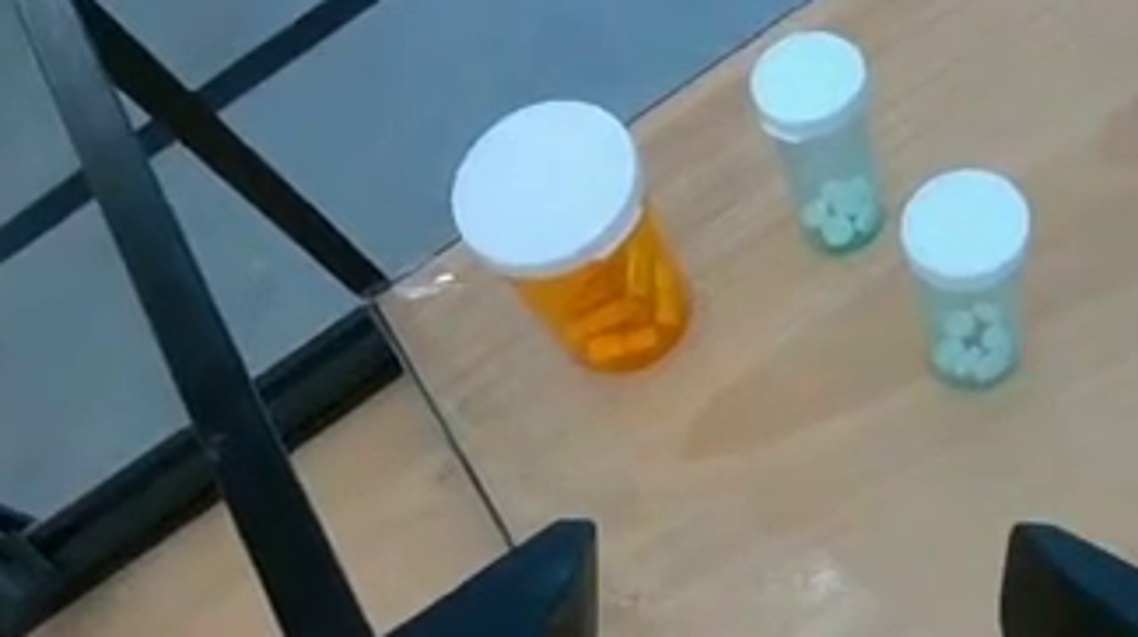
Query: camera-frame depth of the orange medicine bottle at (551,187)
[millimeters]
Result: 262 mm
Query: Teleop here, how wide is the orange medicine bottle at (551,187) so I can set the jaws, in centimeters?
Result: 3.8 cm
